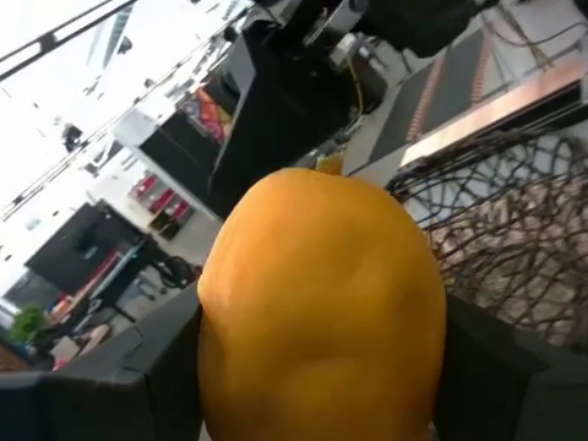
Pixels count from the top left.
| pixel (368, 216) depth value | 0.08 meters |
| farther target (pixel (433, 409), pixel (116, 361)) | Pixel (433, 409) |
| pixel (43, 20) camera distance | 2.77 meters |
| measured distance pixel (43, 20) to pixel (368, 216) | 3.57 meters |
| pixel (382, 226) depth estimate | 0.08 meters |
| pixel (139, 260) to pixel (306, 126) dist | 3.34 meters |
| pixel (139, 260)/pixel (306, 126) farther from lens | Pixel (139, 260) |
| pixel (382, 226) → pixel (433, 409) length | 0.04 meters |
